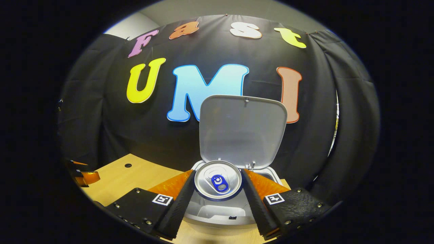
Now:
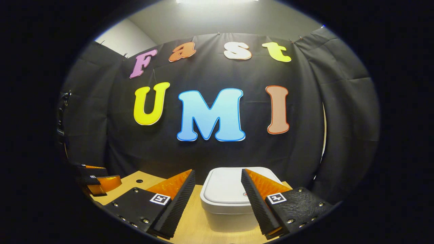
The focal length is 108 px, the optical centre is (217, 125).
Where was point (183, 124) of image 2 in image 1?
[174, 102]
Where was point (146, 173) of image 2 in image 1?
[137, 157]
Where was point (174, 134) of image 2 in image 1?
[164, 112]
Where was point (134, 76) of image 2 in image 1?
[132, 55]
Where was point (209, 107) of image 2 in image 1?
[207, 83]
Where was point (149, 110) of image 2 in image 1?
[142, 87]
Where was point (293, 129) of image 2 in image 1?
[303, 121]
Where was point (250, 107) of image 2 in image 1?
[256, 87]
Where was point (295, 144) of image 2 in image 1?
[302, 138]
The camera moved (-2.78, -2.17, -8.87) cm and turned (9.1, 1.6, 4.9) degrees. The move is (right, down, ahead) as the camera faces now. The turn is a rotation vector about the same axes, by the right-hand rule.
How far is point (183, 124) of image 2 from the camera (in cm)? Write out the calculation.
Match in image 1: (174, 102)
Lens distortion: too large to triangulate
Estimated depth ≈ 54.6 cm
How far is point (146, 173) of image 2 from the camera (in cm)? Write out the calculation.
Match in image 1: (137, 157)
Lens distortion: too large to triangulate
Estimated depth ≈ 62.4 cm
